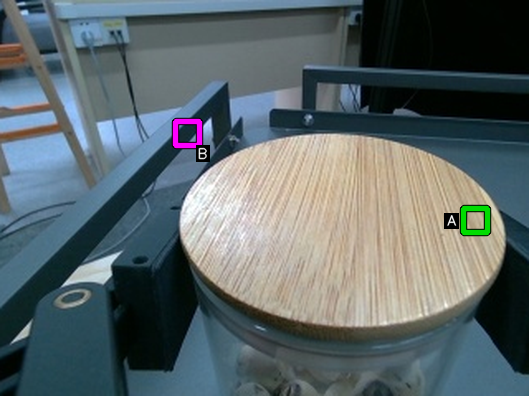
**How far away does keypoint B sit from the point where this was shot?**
201 mm

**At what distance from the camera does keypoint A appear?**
62 mm

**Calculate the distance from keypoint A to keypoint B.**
165 mm

